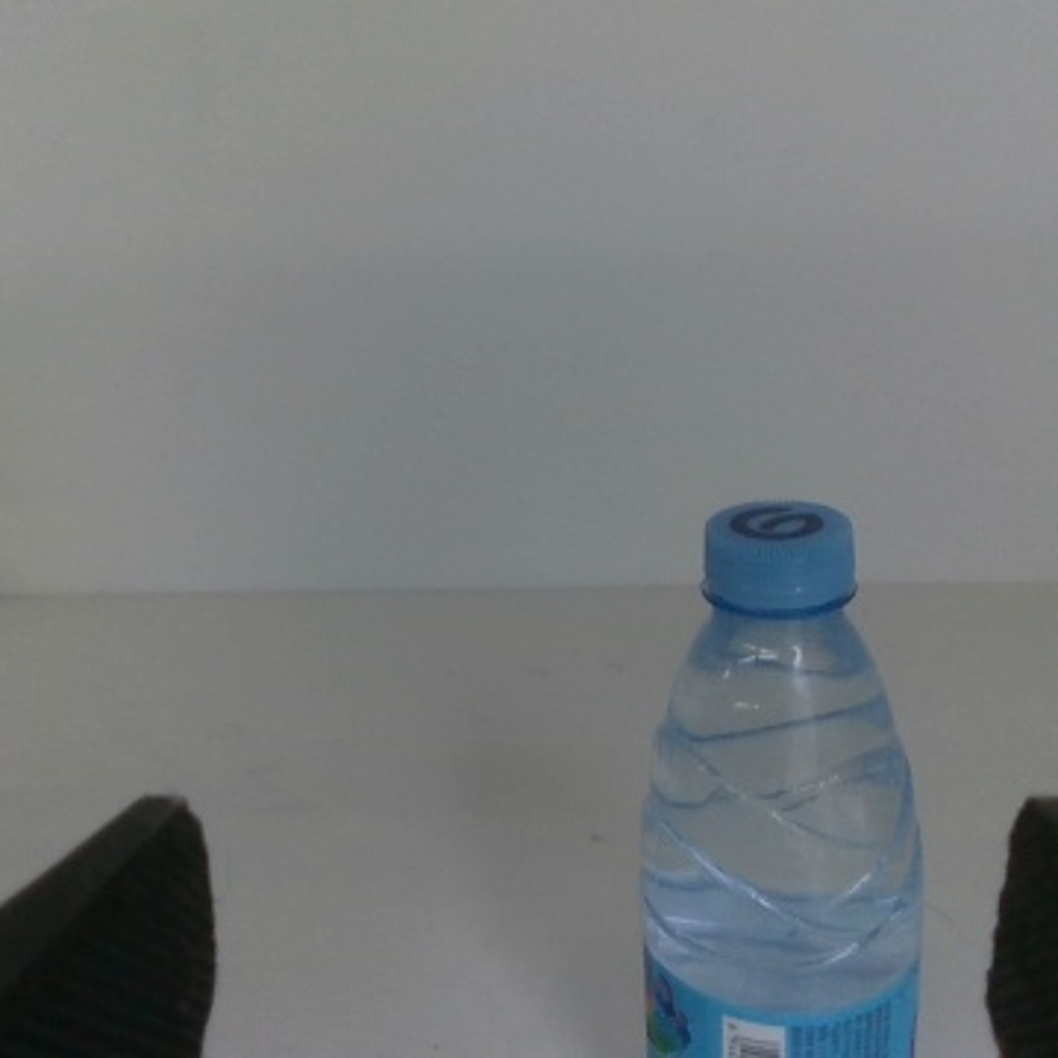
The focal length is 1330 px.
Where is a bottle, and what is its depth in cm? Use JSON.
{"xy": [783, 868], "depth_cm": 27.9}
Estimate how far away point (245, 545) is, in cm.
67.6
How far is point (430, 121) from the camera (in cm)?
59.1
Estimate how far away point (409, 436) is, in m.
0.647
